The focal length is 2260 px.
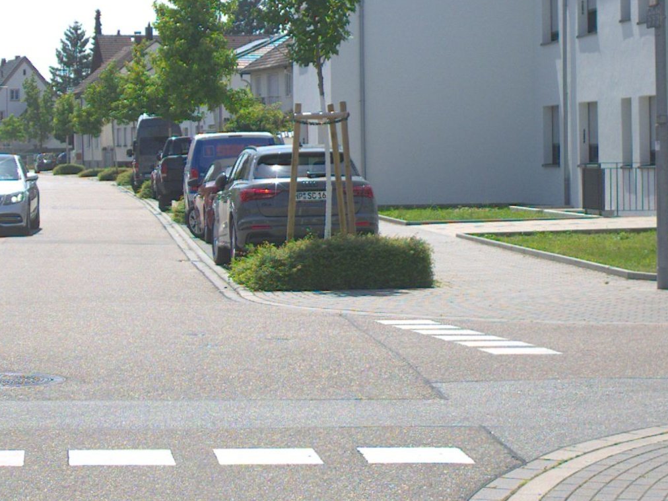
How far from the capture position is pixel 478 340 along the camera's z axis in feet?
56.1

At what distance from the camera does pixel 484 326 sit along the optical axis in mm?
18901

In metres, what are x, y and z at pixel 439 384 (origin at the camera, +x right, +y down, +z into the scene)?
(0.65, 0.82, 14.05)

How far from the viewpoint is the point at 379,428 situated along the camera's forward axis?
39.4 feet

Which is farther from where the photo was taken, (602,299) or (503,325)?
(602,299)

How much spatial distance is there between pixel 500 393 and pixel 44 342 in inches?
177

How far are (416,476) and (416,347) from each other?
6096 millimetres

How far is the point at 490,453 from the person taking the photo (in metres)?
11.1

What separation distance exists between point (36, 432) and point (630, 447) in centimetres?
303

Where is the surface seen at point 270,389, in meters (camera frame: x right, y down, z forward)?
(-0.39, 0.84, 13.80)

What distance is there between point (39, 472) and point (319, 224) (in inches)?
675

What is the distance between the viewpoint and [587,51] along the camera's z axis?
51610mm

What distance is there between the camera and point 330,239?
24551 millimetres

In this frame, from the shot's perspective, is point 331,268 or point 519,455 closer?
point 519,455

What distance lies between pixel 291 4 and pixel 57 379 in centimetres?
1186

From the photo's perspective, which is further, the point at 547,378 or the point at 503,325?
the point at 503,325

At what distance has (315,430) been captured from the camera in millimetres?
11887

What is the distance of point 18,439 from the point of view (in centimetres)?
1131

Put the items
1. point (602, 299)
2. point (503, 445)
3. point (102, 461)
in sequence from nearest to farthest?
point (102, 461)
point (503, 445)
point (602, 299)

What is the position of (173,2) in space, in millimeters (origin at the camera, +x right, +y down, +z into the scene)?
(-3522, -5411, 49617)

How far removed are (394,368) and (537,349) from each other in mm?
1818

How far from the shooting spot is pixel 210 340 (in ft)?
55.6

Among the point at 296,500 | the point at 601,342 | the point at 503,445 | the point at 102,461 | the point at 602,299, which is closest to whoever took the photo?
the point at 296,500
